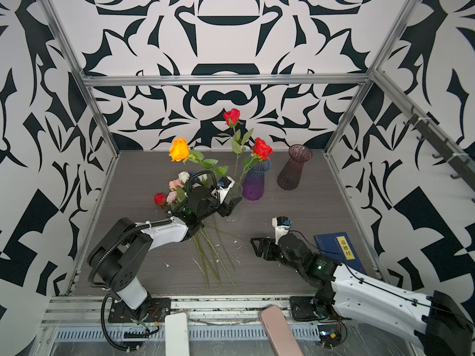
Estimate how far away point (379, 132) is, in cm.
91.4
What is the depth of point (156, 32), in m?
0.83
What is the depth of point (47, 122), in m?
0.77
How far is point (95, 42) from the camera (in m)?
0.86
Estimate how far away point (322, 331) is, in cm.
73.3
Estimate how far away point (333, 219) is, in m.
0.98
